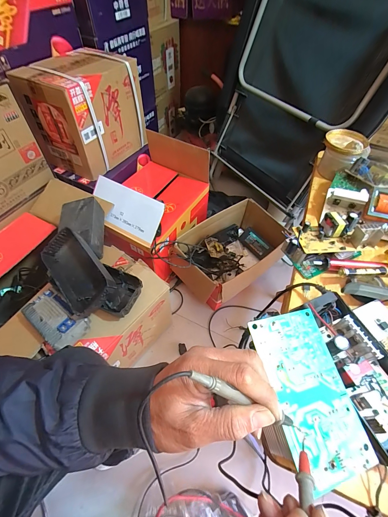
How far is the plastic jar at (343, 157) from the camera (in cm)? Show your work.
Opposite edges: (323, 153), (369, 153)
Physical size: about 10.2 cm
Apparent size = 369 - 323 = 46 px
Focal length: about 250 px
Depth = focal length * physical size / apparent size = 250 * 10.2 / 46 = 55.4 cm
